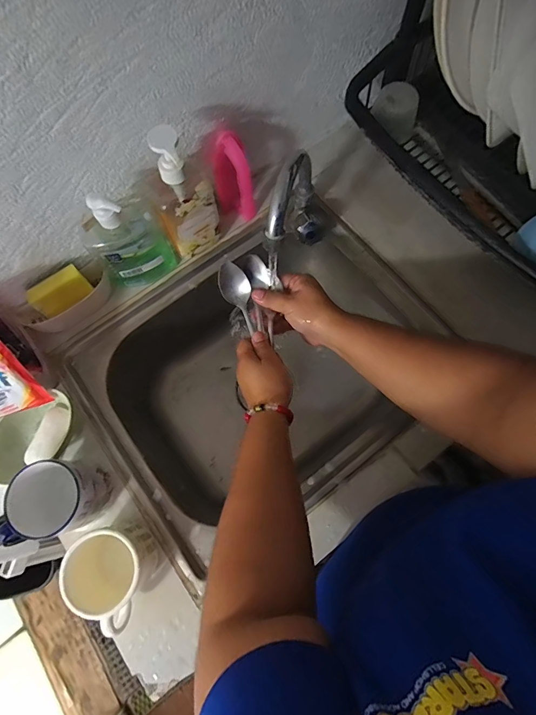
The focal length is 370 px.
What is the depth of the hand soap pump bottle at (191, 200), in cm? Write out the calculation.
Edges: (167, 124), (199, 255)
True size ≈ 17.9 cm
Size in the image = √((199 − 167)² + (255 − 124)²) = 135 px
Distance = focal length × true size / size in the image = 370 × 17.9 / 135 = 49.1 cm
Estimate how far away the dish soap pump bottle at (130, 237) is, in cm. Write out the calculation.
Edges: (89, 196), (159, 280)
True size ≈ 14.7 cm
Size in the image = √((159 − 89)² + (280 − 196)²) = 109 px
Distance = focal length × true size / size in the image = 370 × 14.7 / 109 = 49.9 cm
